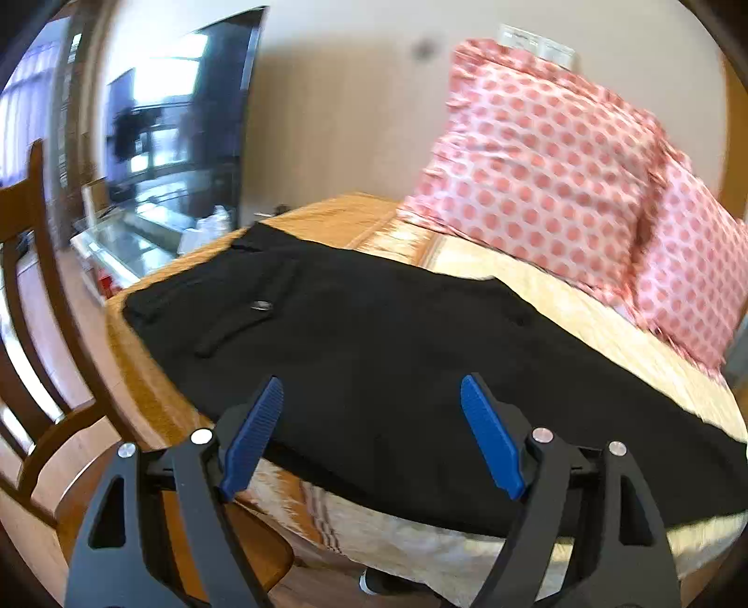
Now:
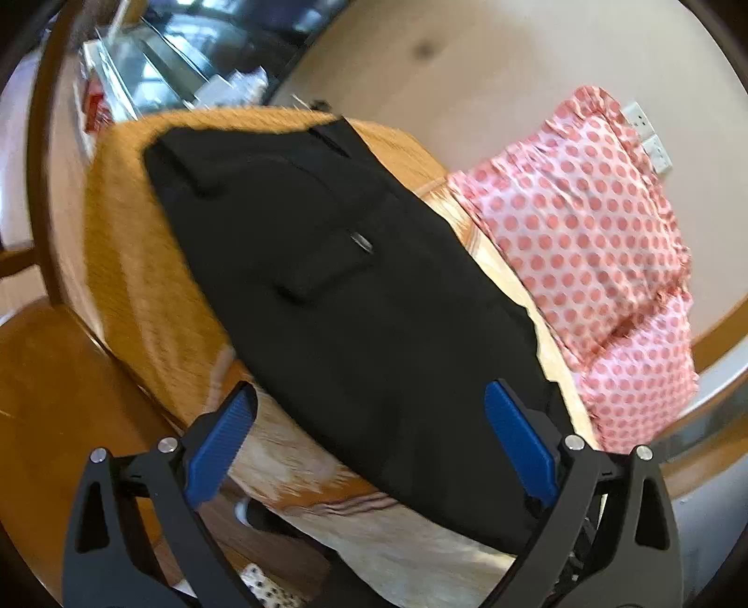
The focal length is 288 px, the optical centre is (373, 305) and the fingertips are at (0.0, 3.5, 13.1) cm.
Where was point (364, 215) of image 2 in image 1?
[265, 286]
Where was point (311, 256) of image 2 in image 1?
[215, 328]
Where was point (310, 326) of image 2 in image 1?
[216, 368]
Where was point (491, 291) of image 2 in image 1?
[434, 283]
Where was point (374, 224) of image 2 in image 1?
[274, 288]
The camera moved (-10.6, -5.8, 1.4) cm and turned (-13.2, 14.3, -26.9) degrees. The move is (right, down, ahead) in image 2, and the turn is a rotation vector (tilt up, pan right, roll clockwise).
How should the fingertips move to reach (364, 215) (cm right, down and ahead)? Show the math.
In image 1: (265, 286)
Lens distortion: small
Corrected for the turn = (265, 286) rotated by (13.2, -14.3, 26.9) degrees = (207, 135)
Disparity in x = 207 - 364 = -157 px
Pixels from centre = 207 - 373 = -166 px
Depth = (focal length * move right - pixels from centre * move ahead) / disparity = (288 * (-10.6) - (-166) * 1.4) / (-157) = (-3052.8 - (-232.4)) / (-157) = -2820.4 / (-157) = 18.0 cm
Right of the camera ~ -0.6 cm
Down from the camera ~ -5.9 cm
From the fingertips = (right, down, depth) - fingertips = (-0.6, -5.9, 18.0) - (0.0, 3.5, 13.1) = (-0.6, -9.4, 4.9) cm
Between the fingers? no
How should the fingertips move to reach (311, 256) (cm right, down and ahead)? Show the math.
In image 1: (215, 328)
Lens distortion: too large to triangulate
Depth by eye ~ 12.2 cm
Right of the camera = (x - centre x) * depth / focal length = (311 - 373) * 12.2 / 288 = -2.6 cm
Down from the camera = (y - centre y) * depth / focal length = (256 - 305) * 12.2 / 288 = -2.1 cm
From the fingertips = (right, down, depth) - fingertips = (-2.6, -2.1, 12.2) - (0.0, 3.5, 13.1) = (-2.6, -5.6, -0.9) cm
Between the fingers? no
